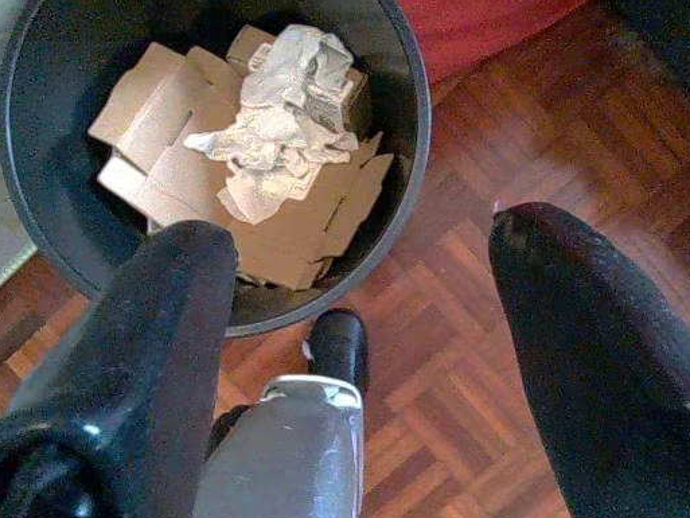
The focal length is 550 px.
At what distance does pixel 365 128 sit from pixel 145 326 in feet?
1.489

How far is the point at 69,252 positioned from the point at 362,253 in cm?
21.1

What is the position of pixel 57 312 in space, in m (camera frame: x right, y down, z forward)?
(-0.350, 0.066, 0.658)

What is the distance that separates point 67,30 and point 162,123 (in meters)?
0.094

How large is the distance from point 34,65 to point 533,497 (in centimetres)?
65.2

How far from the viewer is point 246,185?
0.497 meters

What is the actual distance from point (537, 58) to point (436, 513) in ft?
1.813

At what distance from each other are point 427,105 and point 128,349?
0.314 meters

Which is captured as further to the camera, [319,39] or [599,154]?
[599,154]

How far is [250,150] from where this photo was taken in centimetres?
48.9

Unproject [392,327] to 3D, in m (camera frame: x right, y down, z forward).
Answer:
(0.055, 0.082, 0.643)

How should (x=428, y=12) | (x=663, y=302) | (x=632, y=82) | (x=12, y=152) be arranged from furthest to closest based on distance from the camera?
(x=632, y=82) > (x=428, y=12) > (x=12, y=152) > (x=663, y=302)

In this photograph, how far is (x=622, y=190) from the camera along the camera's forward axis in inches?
24.58

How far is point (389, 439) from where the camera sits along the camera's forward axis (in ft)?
2.115

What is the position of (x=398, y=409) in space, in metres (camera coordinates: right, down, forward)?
(0.064, 0.181, 0.643)

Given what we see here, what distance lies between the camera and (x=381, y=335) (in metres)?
0.645

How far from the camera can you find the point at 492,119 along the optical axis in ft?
2.078

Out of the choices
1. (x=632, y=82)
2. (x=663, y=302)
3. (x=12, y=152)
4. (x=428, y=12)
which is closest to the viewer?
(x=663, y=302)

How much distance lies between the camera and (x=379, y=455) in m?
0.646

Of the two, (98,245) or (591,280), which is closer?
(591,280)

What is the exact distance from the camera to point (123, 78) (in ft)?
1.476

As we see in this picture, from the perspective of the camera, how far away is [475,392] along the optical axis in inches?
24.90

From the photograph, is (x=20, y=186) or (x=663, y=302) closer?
(x=663, y=302)
